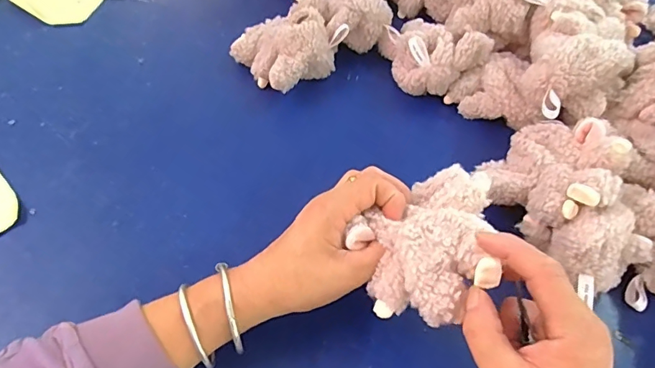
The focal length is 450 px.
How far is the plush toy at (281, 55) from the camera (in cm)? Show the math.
Edges: (243, 64), (347, 24)
Real size ≈ 13.4 cm
Size in the image = √((347 − 243)² + (64 − 24)²) = 111 px
Depth = focal length × real size ÷ size in the image = 450 × 13.4 ÷ 111 = 54.3 cm
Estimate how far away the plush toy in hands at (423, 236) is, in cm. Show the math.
Edges: (454, 163), (453, 324)
Real size ≈ 11.4 cm
Size in the image = √((454 − 453)² + (324 − 163)²) = 161 px
Depth = focal length × real size ÷ size in the image = 450 × 11.4 ÷ 161 = 31.9 cm
